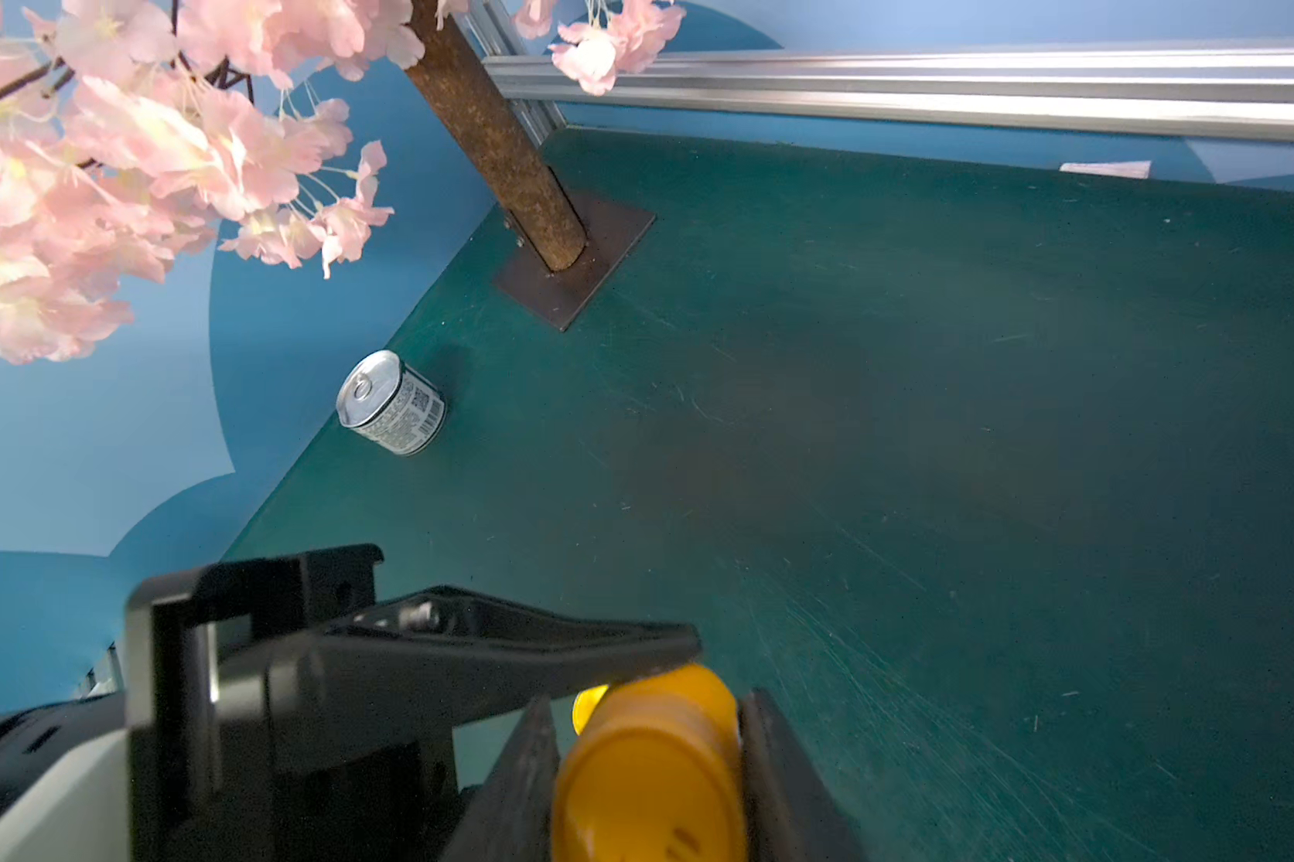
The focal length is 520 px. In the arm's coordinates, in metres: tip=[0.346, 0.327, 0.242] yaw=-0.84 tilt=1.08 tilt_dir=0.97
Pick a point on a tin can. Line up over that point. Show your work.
Tin can: pixel (392, 407)
Where the gripper would land: (642, 731)
Offset right in the image ~ -0.321 m
Offset up in the image ~ 0.262 m
Image right, in the arm's axes = (cos(yaw), sin(yaw)) = (cos(-0.84), sin(-0.84)) = (0.667, -0.745)
Image up, in the arm's axes = (-sin(yaw), cos(yaw)) = (0.745, 0.667)
Move = offset right * image right + offset up * image up = -0.321 * (0.667, -0.745) + 0.262 * (0.745, 0.667) = (-0.019, 0.414) m
Target = tip + move = (0.346, 0.327) + (-0.019, 0.414) = (0.327, 0.741) m
Distance to move = sqrt((-0.019)**2 + 0.414**2) = 0.414 m
Lined up already (within 0.02 m)? 0.414 >= 0.02, so no
